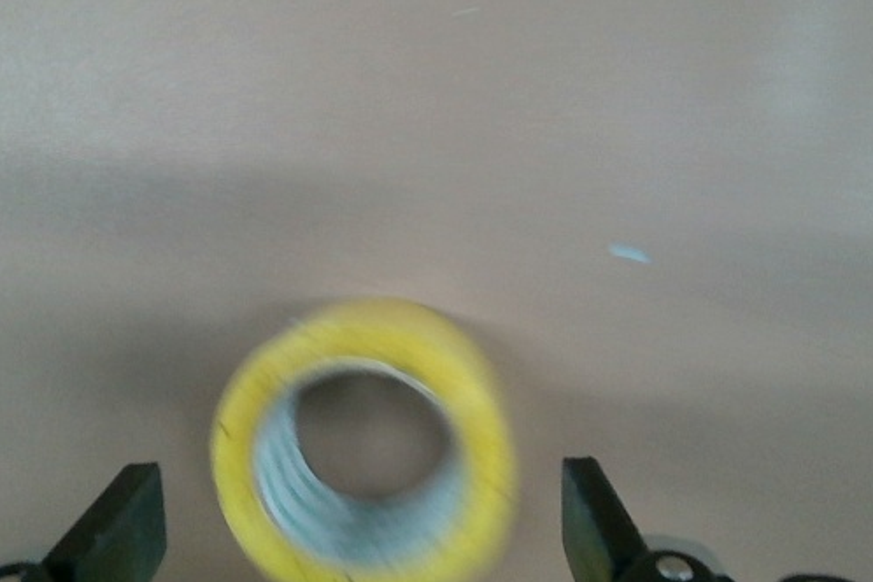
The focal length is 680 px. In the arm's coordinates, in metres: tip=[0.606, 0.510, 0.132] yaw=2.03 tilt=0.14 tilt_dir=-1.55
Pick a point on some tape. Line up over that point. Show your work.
Tape: at (365, 482)
Going straight down, the gripper lands at: (409, 374)
Gap right in the picture: about -0.026 m
Gap up in the picture: about -0.061 m
Picture right, in the arm's axes = (cos(yaw), sin(yaw)) = (cos(2.03), sin(2.03)) = (-0.443, 0.896)
Picture up, in the arm's axes = (-sin(yaw), cos(yaw)) = (-0.896, -0.443)
Move = gap right * picture right + gap up * picture up = -0.026 * (-0.443, 0.896) + (-0.061) * (-0.896, -0.443) = (0.066, 0.004) m
New position = tip + move = (0.606, 0.510) + (0.066, 0.004) = (0.672, 0.514) m
Length of the move = sqrt(0.066^2 + 0.004^2) = 0.066 m
Lined up to begin with (within 0.02 m)? 0.066 >= 0.02, so no
